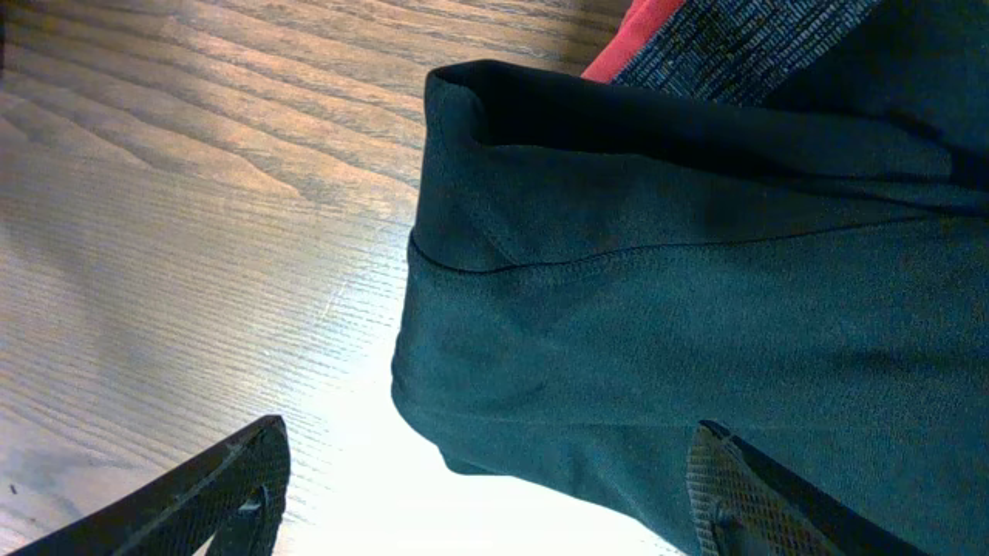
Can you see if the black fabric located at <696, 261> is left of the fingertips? no
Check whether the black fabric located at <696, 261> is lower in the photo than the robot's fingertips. No.
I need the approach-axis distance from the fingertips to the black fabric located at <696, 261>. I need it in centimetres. Close to 6.1 cm.
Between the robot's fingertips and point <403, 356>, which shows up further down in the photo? In the photo, the robot's fingertips appear further down.
